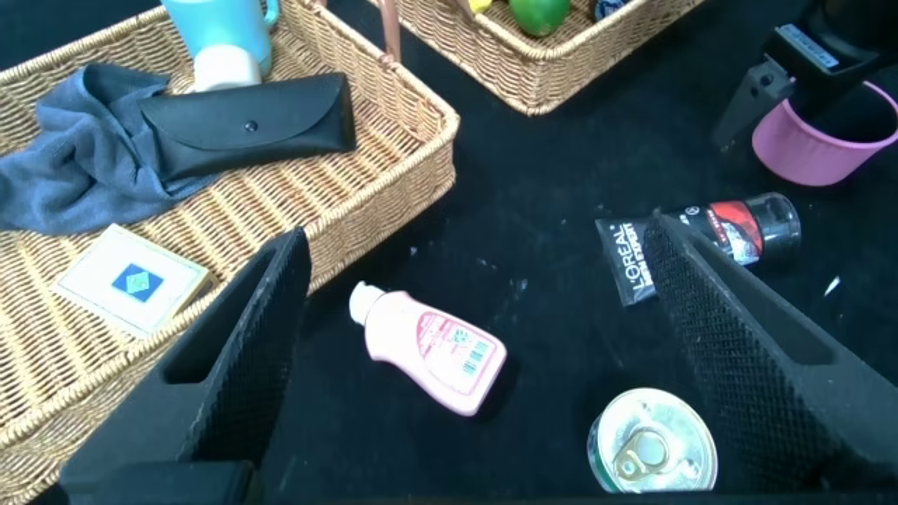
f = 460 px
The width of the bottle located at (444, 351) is 46 millimeters.
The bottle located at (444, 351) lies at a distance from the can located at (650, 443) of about 131 millimeters.
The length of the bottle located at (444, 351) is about 110 millimeters.
